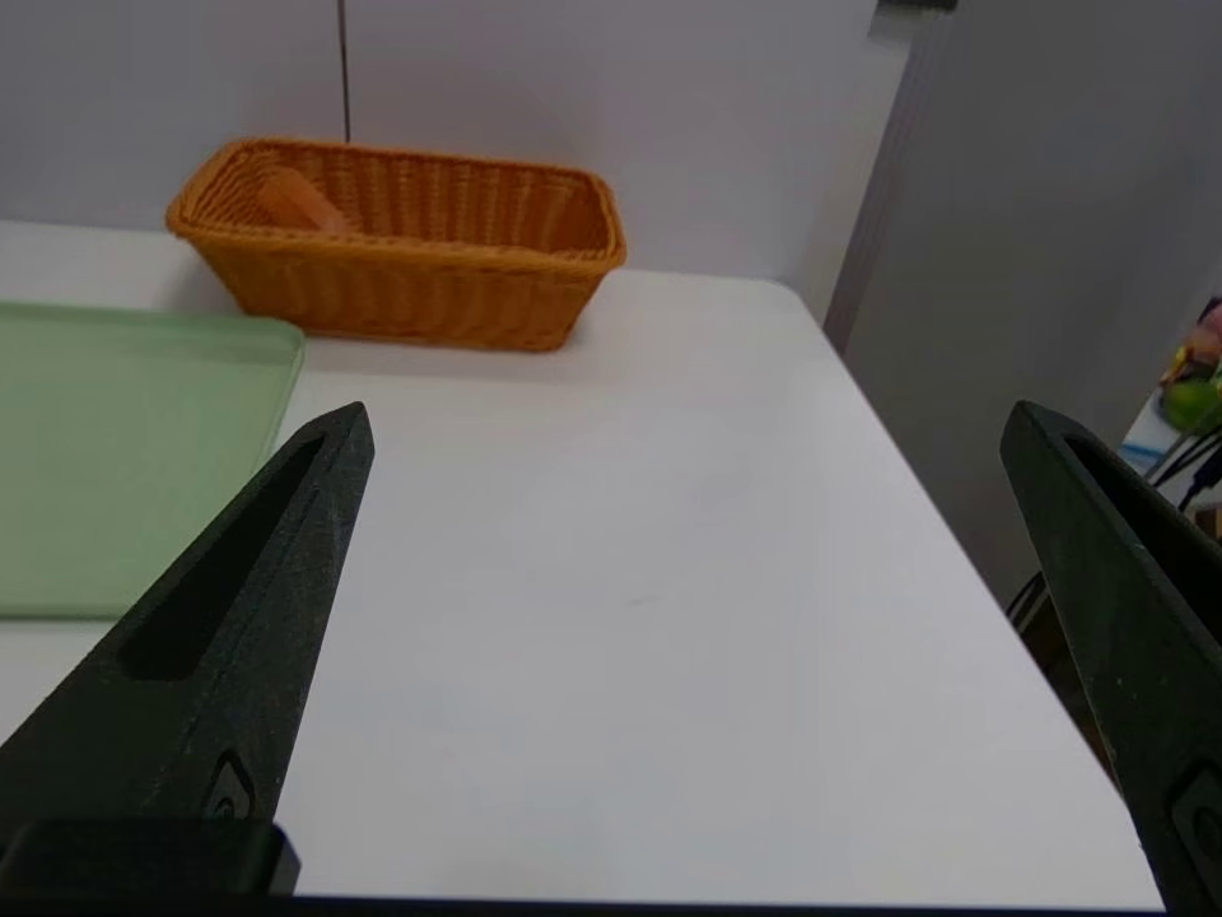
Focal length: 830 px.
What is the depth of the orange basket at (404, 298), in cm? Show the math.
Real size ≈ 27.1 cm
Edges: (165, 220), (613, 271)
Size in pixels = √((613 − 165)² + (271 − 220)²) = 451 px
Depth = focal length × real size ÷ size in pixels = 830 × 27.1 ÷ 451 = 49.9 cm
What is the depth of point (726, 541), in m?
0.456
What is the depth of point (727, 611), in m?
0.415
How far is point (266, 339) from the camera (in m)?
0.551
